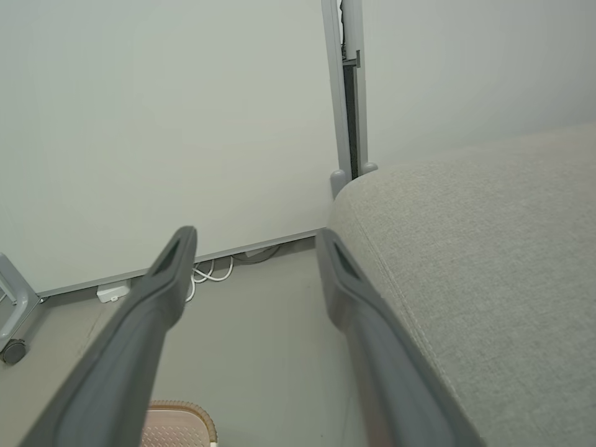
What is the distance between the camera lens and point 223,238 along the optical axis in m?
0.821

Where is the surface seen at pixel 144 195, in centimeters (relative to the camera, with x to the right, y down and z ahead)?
(-38.4, -7.1, 71.5)

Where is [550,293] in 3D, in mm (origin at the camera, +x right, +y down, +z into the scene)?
(187, 53, 243)

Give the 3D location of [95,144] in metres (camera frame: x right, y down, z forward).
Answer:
(-0.460, -0.180, 0.631)

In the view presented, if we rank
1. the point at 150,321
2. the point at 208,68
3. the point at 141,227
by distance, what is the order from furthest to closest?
1. the point at 141,227
2. the point at 208,68
3. the point at 150,321

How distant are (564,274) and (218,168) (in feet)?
2.086

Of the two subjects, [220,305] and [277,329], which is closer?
[277,329]

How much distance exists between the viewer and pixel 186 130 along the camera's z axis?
65.5 cm

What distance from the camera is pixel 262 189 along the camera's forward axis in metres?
0.765

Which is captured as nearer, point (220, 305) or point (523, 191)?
point (523, 191)

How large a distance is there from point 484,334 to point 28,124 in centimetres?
85.8

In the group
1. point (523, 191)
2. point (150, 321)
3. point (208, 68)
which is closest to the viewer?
point (150, 321)

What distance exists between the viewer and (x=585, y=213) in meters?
0.303

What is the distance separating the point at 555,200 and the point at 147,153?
2.327ft

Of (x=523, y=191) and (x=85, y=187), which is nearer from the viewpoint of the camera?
(x=523, y=191)

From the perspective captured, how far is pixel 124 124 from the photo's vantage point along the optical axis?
62.2 centimetres

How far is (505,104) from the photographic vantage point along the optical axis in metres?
0.759

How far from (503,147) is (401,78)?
31.0cm

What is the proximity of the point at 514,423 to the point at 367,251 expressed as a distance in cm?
20.5

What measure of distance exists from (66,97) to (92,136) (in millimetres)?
91

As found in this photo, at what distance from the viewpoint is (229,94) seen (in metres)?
0.636

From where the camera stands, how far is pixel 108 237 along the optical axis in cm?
75.7

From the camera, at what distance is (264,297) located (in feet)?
2.557
